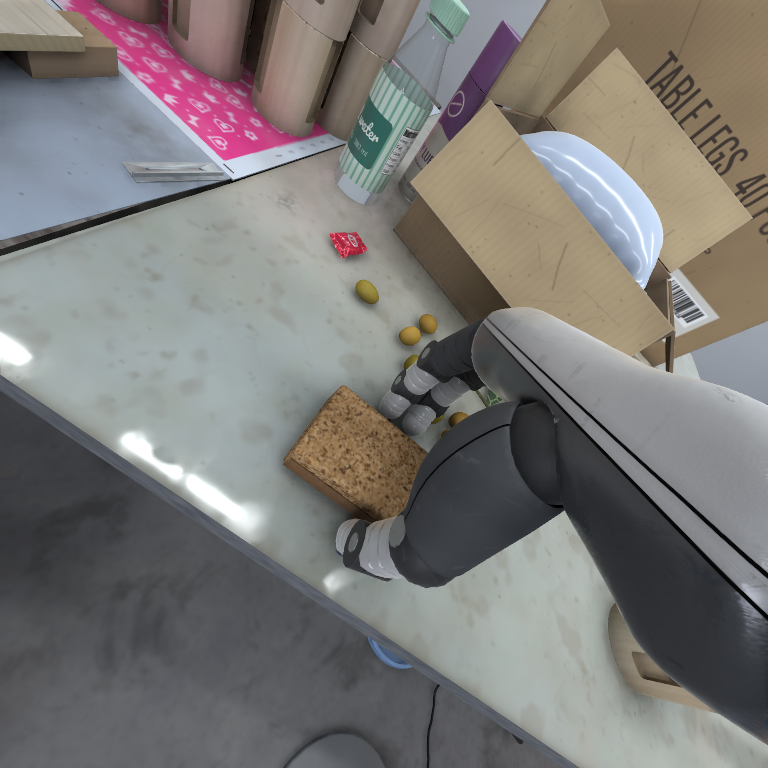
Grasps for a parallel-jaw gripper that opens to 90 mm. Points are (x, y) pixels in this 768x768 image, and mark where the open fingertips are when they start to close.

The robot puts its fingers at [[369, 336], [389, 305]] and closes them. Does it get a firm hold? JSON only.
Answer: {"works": false, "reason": "misses"}

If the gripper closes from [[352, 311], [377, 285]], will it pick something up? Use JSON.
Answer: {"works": true}

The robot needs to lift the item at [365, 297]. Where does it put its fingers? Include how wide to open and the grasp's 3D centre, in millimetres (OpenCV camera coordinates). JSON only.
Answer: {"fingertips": [[350, 280], [376, 311]], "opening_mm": 39, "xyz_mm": [-20, -85, 317]}

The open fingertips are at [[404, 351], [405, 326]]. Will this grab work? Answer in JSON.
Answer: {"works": true}

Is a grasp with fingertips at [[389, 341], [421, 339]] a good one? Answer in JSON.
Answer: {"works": true}

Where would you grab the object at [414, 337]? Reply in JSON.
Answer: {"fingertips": [[379, 319], [430, 358]]}

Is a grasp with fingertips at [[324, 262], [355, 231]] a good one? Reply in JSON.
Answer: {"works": false, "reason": "slips"}

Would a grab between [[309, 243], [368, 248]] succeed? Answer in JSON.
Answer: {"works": false, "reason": "slips"}

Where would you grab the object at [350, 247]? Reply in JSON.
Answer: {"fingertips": [[333, 224], [360, 270]]}

